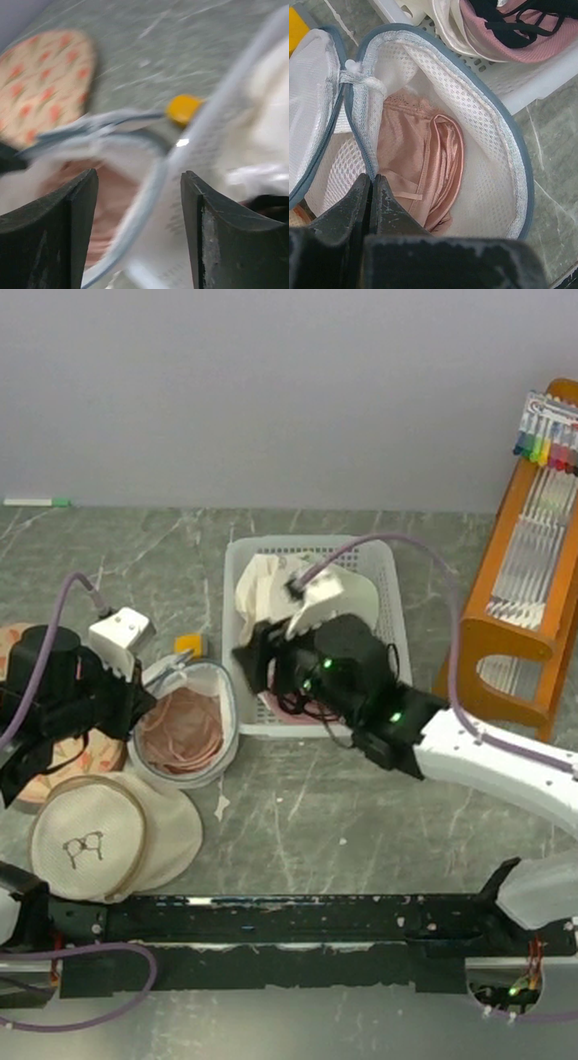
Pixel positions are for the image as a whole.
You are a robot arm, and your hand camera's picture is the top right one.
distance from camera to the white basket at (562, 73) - 246 millimetres.
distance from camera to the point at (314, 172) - 158 millimetres.
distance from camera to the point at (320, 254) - 40 millimetres.
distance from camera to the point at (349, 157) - 155 millimetres.
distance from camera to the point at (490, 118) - 207 millimetres.
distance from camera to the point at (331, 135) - 158 millimetres.
